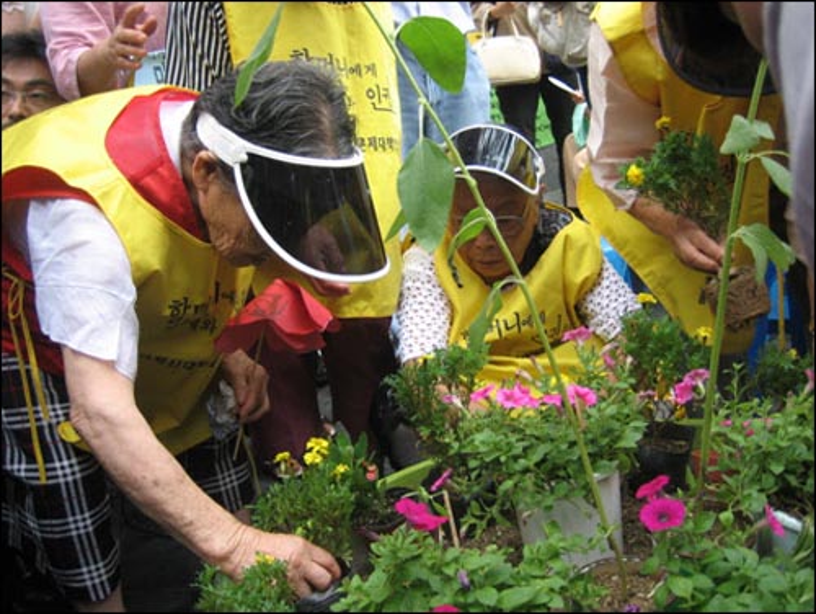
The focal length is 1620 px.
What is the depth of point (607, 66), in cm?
248.3
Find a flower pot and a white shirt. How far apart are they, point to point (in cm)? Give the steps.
Flower pot: at (576, 520), depth ≈ 191.9 cm
White shirt: at (90, 271), depth ≈ 205.7 cm
Offset in the image plane ≈ 67.1 cm
Depth offset = 205.7 - 191.9 = 13.8 cm
Straight-line distance = sqrt(offset in the image plane^2 + depth offset^2) = sqrt(67.1^2 + 13.8^2) = 68.5 cm
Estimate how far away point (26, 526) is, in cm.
242.1
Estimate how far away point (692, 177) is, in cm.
243.1
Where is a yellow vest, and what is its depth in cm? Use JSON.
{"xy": [514, 311], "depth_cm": 272.4}
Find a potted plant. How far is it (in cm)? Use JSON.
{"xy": [527, 443], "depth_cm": 190.6}
